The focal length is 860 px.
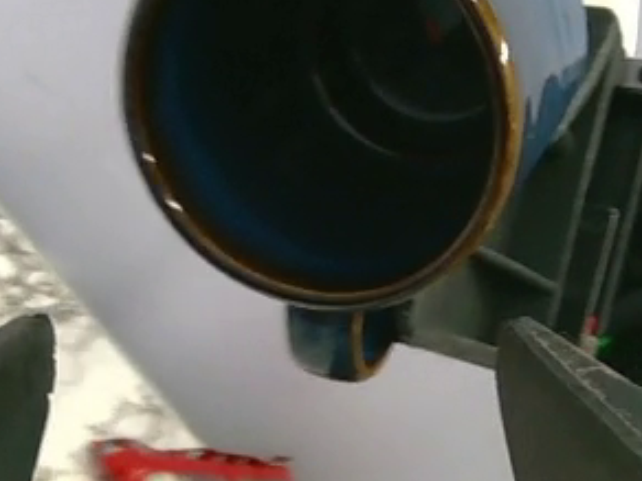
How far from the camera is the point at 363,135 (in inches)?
7.04

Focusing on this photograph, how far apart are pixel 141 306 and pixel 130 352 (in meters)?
0.05

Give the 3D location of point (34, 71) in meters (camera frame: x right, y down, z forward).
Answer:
(-0.245, -0.144, 0.727)

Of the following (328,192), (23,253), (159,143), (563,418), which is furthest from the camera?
(23,253)

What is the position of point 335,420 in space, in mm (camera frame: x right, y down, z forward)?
(13, 165, 793)

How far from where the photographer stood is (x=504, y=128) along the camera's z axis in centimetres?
11.6

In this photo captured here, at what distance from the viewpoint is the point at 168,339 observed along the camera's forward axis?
0.80 metres

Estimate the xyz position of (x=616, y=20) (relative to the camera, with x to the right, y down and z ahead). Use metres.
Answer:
(0.081, -0.060, 0.235)

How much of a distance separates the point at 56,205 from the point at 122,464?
0.26 metres

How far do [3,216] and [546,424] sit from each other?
2.185 ft

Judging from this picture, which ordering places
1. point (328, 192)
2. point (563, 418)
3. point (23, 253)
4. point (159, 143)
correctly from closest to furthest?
1. point (563, 418)
2. point (159, 143)
3. point (328, 192)
4. point (23, 253)

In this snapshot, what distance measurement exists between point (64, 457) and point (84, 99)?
298 mm

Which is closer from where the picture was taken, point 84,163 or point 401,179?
point 401,179

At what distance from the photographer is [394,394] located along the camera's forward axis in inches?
30.36

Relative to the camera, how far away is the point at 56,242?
78.0 centimetres

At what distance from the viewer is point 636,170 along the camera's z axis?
0.812 ft

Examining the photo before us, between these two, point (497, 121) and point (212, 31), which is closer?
point (497, 121)

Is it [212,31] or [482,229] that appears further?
[212,31]

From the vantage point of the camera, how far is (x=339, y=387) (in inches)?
30.71

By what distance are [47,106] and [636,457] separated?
71.5 centimetres

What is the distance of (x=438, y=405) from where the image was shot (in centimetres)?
76.6

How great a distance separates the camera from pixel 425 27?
6.85 inches

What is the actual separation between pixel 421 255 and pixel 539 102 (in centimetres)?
3.0
